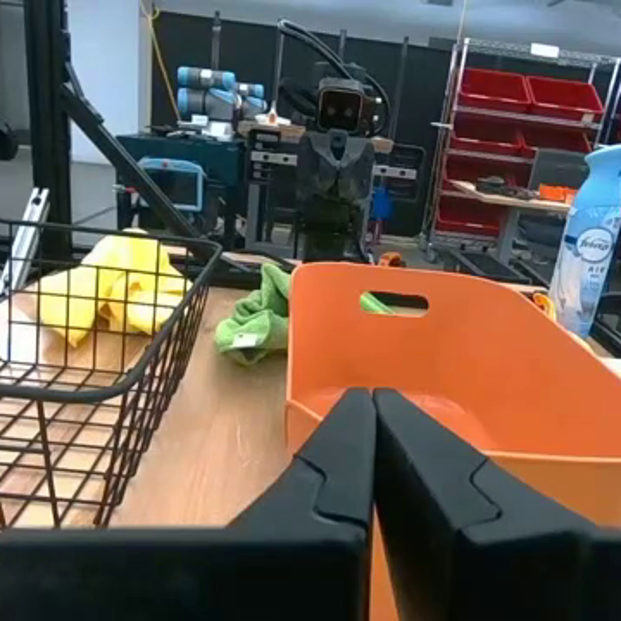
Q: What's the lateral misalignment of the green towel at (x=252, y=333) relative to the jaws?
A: Left: 7.2 cm.
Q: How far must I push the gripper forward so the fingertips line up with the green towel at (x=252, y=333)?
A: Around 36.0 cm.
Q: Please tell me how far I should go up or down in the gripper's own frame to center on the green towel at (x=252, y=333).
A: Down: 13.5 cm.
